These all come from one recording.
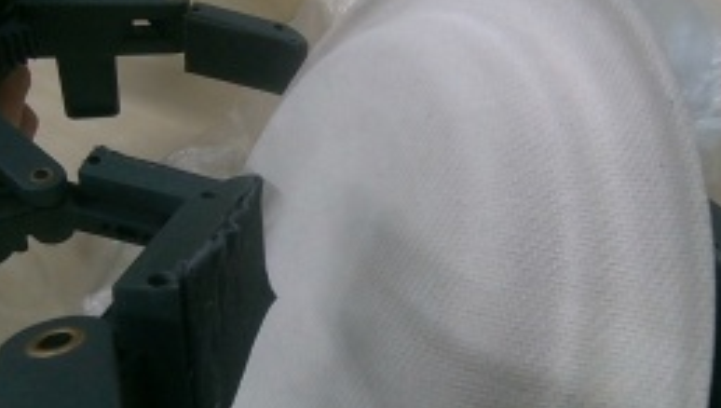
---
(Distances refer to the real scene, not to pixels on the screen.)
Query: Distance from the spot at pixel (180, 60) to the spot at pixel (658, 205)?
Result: about 30.4 cm
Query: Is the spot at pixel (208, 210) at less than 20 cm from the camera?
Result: yes
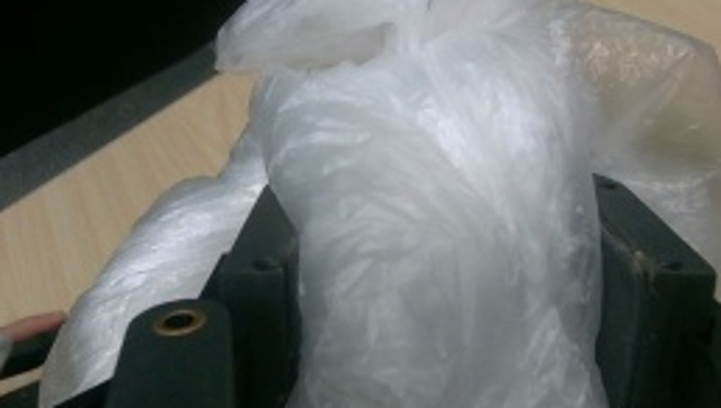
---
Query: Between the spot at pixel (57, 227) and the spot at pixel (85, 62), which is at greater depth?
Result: the spot at pixel (85, 62)
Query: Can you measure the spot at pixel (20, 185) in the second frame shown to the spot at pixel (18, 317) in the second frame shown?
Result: about 107.3 cm
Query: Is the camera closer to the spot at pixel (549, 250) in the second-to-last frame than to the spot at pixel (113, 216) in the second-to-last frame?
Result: yes
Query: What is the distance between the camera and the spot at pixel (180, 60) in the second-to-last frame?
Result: about 33.1 cm
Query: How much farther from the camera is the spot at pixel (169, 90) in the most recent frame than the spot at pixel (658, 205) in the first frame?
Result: 123.8 cm
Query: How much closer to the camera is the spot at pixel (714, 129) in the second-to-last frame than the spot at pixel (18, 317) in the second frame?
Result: 25.1 cm
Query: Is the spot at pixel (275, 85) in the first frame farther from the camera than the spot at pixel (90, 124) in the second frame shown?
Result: no
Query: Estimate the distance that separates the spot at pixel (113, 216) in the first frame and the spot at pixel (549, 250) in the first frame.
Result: about 10.9 cm
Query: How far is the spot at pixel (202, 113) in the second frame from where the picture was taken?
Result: about 45.2 cm
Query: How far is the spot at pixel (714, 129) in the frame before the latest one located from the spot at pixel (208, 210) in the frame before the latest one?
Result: about 12.1 cm
